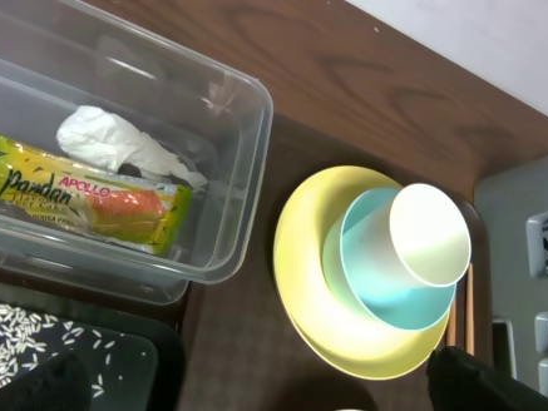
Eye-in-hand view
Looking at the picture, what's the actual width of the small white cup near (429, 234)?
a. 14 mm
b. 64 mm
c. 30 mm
b
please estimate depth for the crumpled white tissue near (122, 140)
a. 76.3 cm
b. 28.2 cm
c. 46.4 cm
b
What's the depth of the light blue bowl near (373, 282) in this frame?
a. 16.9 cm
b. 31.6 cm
b
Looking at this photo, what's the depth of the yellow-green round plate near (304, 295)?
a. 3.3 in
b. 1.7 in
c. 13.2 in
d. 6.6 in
c
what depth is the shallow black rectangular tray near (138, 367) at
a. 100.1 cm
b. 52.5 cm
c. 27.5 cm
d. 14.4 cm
c
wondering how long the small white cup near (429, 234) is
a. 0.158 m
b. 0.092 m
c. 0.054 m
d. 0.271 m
b
